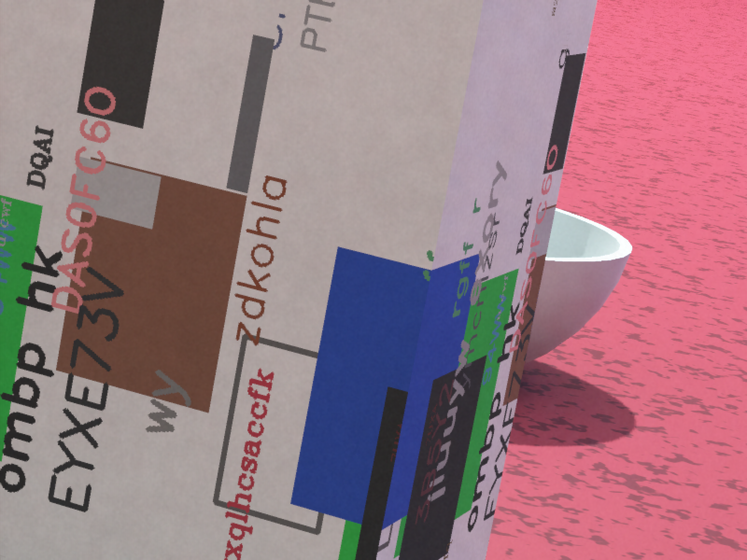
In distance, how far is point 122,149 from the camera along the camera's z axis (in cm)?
38.6

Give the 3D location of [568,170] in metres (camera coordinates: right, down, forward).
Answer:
(0.077, -0.043, 1.029)

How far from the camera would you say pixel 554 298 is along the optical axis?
2.019ft

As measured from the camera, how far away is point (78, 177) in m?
0.39

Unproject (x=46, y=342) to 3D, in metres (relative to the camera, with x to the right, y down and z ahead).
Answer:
(-0.050, 0.009, 0.394)

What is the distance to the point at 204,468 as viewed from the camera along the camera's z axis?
387 millimetres

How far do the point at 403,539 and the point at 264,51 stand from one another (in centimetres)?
7.6

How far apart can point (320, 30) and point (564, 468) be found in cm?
22.1

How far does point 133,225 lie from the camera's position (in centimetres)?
38.6

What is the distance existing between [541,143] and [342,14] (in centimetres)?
5.1

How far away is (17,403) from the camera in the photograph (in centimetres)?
39.7

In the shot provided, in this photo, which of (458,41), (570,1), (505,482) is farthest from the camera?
(505,482)

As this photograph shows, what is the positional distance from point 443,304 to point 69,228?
0.06 meters

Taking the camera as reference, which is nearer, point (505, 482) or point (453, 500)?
point (453, 500)

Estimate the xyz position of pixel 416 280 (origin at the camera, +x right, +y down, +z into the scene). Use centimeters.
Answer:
(0.6, 0.0, 37.2)

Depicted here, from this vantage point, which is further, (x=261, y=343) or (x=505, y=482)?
(x=505, y=482)

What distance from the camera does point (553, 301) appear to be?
616 mm

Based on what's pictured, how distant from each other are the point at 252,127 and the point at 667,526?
196 mm

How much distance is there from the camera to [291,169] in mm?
376

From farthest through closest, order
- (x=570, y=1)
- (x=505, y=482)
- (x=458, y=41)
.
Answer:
(x=505, y=482) → (x=570, y=1) → (x=458, y=41)

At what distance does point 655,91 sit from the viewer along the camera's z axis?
1.38 m
